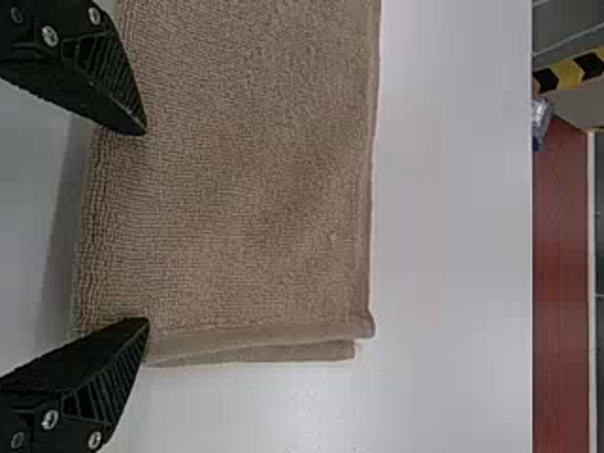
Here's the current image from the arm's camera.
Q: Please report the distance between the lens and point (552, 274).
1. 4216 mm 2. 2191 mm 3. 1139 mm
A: 2.
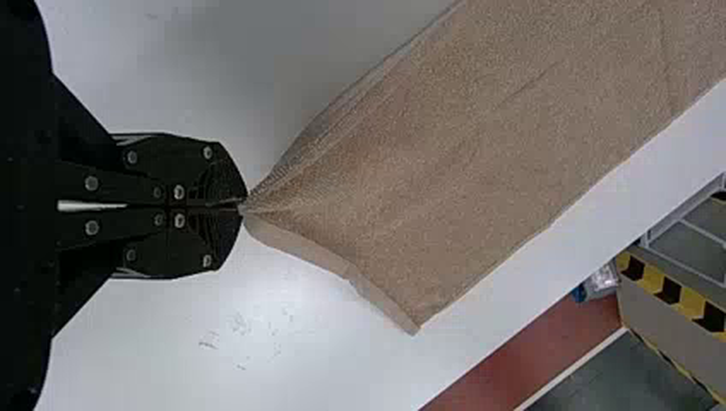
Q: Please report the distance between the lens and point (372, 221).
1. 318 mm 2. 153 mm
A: 1.
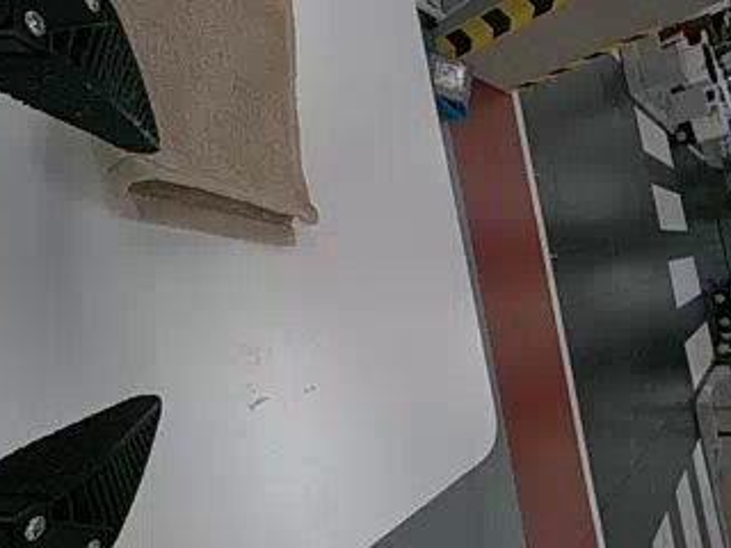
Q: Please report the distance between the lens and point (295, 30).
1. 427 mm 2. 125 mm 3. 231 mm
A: 1.
